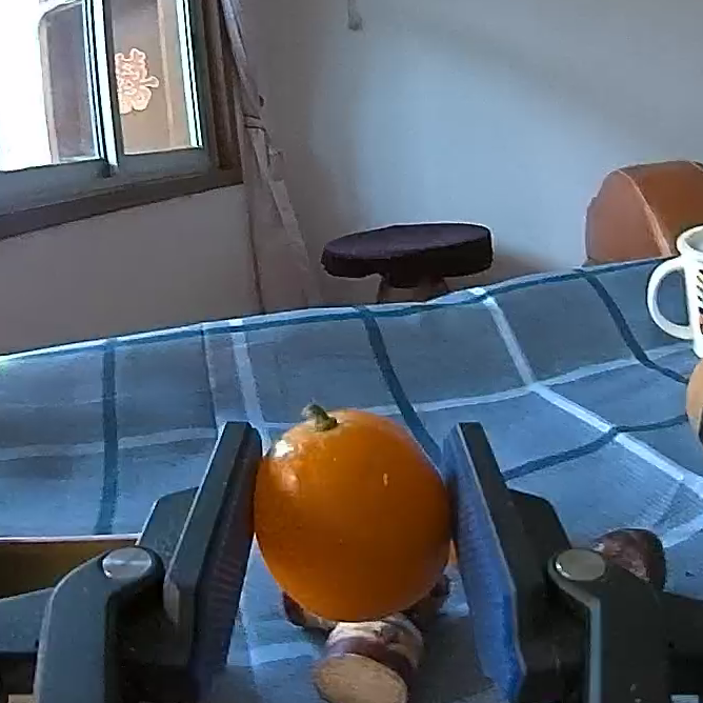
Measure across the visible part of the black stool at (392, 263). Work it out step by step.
Real size ≈ 59.1 cm
Edges: (323, 267), (491, 258)
Apparent size = √((491 − 323)² + (267 − 258)²) = 168 px
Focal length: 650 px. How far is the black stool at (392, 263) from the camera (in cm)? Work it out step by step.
Distance = focal length × real size / apparent size = 650 × 59.1 / 168 = 228.7 cm
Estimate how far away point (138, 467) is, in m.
0.390
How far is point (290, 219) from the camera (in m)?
2.613
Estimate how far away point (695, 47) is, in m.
2.204
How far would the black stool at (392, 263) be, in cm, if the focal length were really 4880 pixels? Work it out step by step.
Distance = focal length × real size / apparent size = 4880 × 59.1 / 168 = 1716.7 cm
